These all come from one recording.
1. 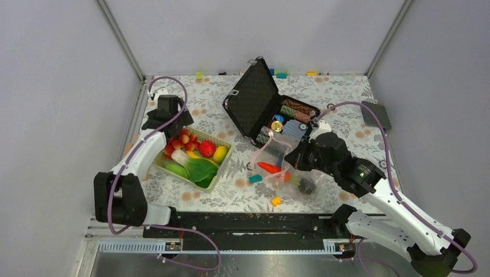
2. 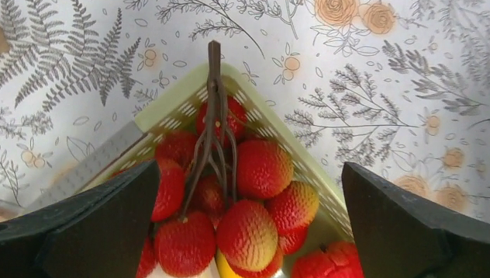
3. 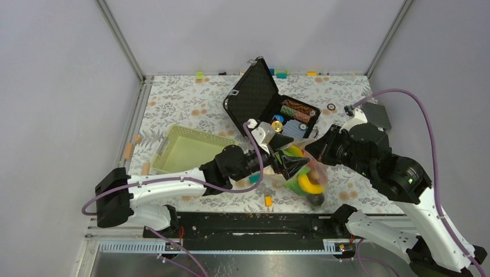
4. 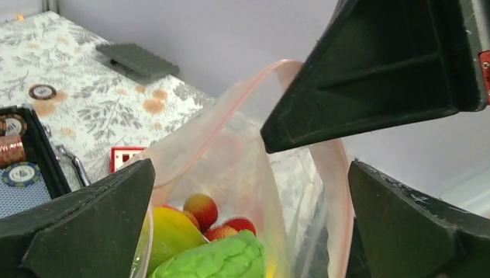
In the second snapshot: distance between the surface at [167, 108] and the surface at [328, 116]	6 in
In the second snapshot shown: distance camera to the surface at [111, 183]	4 in
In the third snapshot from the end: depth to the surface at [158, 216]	8 in
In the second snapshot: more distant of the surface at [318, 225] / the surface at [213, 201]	the surface at [318, 225]
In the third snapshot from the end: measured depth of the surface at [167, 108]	8 in
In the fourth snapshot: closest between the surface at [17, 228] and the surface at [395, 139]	the surface at [17, 228]
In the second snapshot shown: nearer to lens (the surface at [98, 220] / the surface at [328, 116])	the surface at [98, 220]
